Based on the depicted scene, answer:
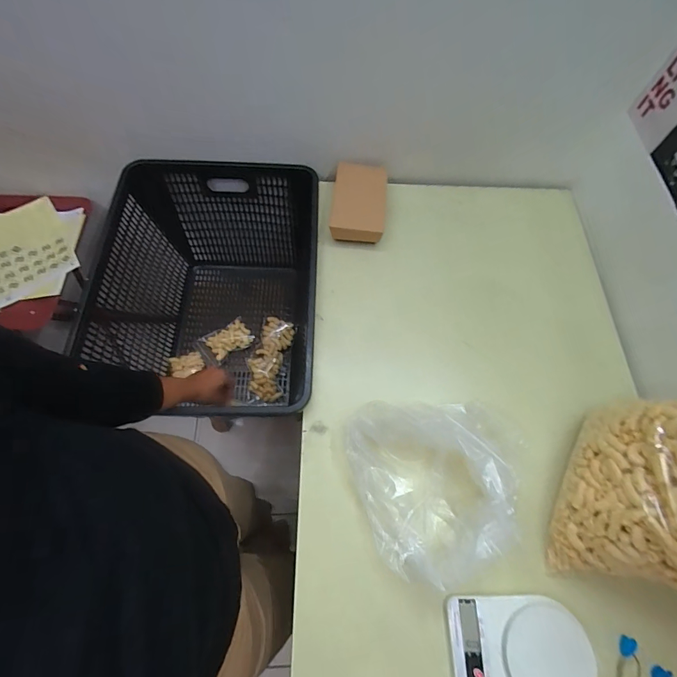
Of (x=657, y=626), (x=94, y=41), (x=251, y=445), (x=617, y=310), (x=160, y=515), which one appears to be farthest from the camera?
(x=251, y=445)

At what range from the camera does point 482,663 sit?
49.8cm

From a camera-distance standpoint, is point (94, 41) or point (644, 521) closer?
point (644, 521)

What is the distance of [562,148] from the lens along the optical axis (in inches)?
32.10

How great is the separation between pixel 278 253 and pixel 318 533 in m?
0.744

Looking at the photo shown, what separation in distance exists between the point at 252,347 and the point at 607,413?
763 millimetres

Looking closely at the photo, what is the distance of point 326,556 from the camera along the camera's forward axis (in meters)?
0.572

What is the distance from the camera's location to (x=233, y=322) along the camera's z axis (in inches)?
39.37

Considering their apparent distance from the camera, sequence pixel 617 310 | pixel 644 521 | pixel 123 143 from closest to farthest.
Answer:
pixel 644 521 < pixel 123 143 < pixel 617 310

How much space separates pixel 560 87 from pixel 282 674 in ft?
5.152

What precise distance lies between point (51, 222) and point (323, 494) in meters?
0.884

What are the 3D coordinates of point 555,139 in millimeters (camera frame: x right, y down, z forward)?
(463, -425, 800)

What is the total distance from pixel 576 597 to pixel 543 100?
2.823ft

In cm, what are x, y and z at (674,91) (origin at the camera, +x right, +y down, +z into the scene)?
(55.9, -41.1, 62.4)

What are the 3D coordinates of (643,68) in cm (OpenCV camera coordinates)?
(54.1, -47.8, 66.5)

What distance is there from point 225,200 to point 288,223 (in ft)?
0.538

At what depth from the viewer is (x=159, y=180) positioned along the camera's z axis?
867mm

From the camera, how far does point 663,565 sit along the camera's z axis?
45.1cm

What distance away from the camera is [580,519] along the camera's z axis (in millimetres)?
518

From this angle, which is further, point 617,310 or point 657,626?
point 617,310

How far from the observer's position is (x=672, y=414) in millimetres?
469

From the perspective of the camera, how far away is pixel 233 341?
96.5 cm

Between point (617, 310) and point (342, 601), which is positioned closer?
point (342, 601)
